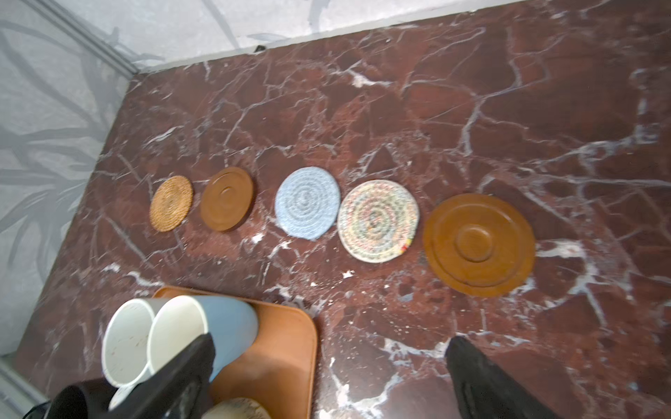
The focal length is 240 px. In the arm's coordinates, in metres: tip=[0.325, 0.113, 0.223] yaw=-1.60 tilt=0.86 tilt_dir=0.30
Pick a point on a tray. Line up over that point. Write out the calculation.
Tray: pixel (271, 374)
Spot straight below the gripper: (386, 313)
Offset right in the picture ≈ -0.153 m
Offset up in the picture ≈ -0.069 m
Picture right, in the arm's axes = (cos(yaw), sin(yaw)) = (cos(-1.60), sin(-1.60)) = (-0.029, -1.000)
Picture up, in the arm's axes = (-sin(yaw), cos(yaw)) = (1.000, -0.029)
Move = offset right × picture right + offset up × picture up = -0.153 × (-0.029, -1.000) + (-0.069) × (1.000, -0.029) = (-0.065, 0.155) m
Goal = tip + move = (0.325, 0.113) + (-0.065, 0.155) = (0.260, 0.268) m
Length of the move = √((-0.065)² + 0.155²) = 0.168 m
Lined up to begin with (within 0.02 m)? 0.168 ≥ 0.02, so no
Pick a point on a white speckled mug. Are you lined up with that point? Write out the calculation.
White speckled mug: pixel (127, 371)
Spot straight below the gripper: (386, 313)
Offset right in the picture ≈ -0.310 m
Offset up in the picture ≈ -0.061 m
Picture right, in the arm's axes = (cos(yaw), sin(yaw)) = (cos(-1.60), sin(-1.60)) = (-0.029, -1.000)
Picture up, in the arm's axes = (-sin(yaw), cos(yaw)) = (1.000, -0.029)
Move = offset right × picture right + offset up × picture up = -0.310 × (-0.029, -1.000) + (-0.061) × (1.000, -0.029) = (-0.052, 0.312) m
Goal = tip + move = (0.325, 0.113) + (-0.052, 0.312) = (0.273, 0.425) m
Length of the move = √((-0.052)² + 0.312²) = 0.316 m
Lined up (within 0.02 m)? 0.316 ≥ 0.02, so no
